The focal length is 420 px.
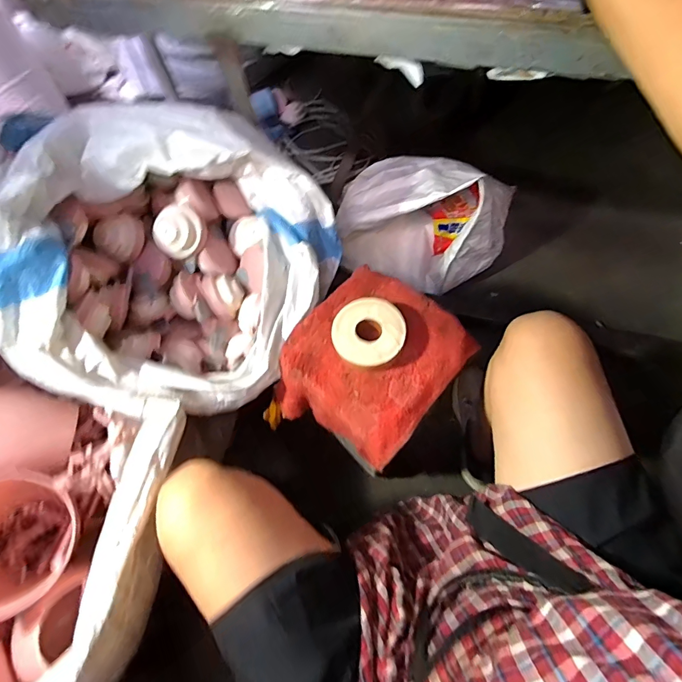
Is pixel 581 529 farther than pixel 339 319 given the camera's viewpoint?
No

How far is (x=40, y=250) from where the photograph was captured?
520mm

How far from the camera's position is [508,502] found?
48.5cm

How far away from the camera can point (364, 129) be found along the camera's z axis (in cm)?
145.1

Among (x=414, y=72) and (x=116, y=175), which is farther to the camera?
(x=116, y=175)

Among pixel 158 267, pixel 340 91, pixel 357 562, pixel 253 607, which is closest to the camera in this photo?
pixel 253 607

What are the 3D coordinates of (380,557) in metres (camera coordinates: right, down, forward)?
(0.047, 0.257, 0.520)

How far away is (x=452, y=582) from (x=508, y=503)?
4.11 inches

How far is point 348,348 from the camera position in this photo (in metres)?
0.57

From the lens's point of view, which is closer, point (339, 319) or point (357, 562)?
point (357, 562)

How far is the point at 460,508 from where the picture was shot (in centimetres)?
58.9

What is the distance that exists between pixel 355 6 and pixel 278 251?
0.36 m

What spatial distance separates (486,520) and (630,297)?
3.107ft

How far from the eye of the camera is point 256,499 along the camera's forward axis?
0.48m

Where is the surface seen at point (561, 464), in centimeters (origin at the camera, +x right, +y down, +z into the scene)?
(24.1, 13.3, 46.9)

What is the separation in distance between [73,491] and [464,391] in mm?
734

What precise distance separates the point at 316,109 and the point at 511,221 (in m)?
0.81

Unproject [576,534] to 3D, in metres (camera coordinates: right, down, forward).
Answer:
(0.242, 0.197, 0.446)

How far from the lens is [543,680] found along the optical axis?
0.814 feet

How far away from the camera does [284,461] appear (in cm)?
92.9

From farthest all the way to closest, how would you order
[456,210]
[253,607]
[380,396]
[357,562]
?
[456,210] > [380,396] > [357,562] > [253,607]

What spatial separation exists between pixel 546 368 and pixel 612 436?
9.3cm

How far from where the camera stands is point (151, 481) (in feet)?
1.73
